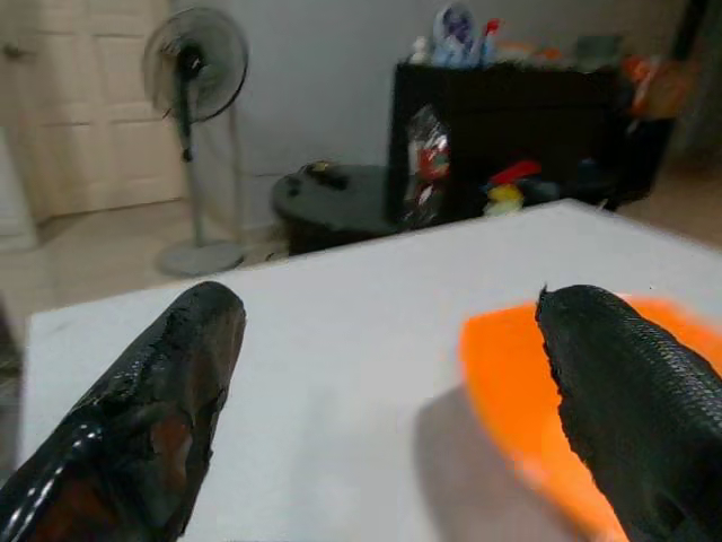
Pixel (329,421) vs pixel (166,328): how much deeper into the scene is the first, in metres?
0.201
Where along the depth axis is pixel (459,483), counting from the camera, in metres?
0.239
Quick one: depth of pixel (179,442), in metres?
0.066
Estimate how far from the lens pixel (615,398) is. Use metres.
0.071
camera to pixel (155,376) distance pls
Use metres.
0.065
